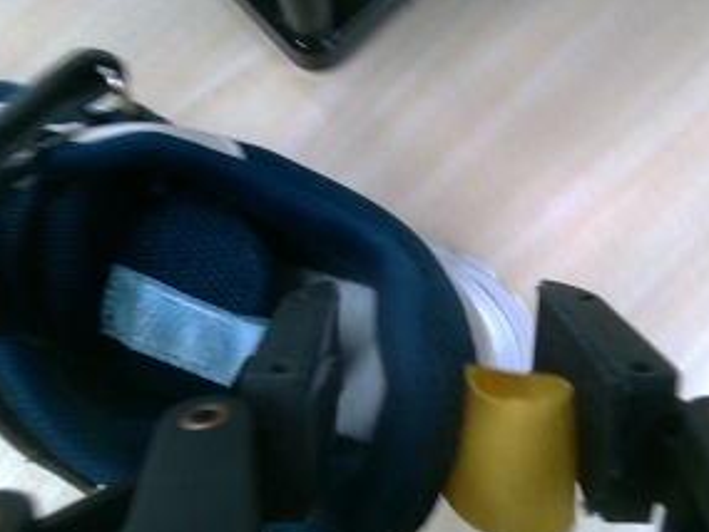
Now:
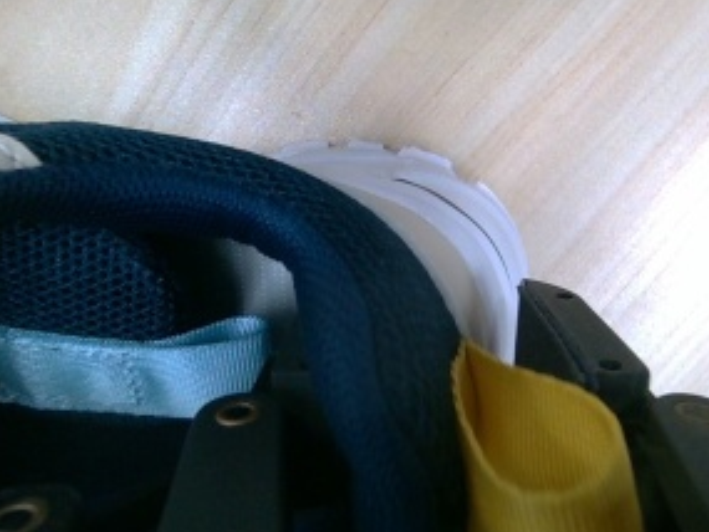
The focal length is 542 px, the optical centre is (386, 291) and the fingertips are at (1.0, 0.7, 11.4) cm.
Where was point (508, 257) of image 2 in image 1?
[523, 341]
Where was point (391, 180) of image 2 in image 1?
[453, 267]
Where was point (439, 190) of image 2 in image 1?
[484, 284]
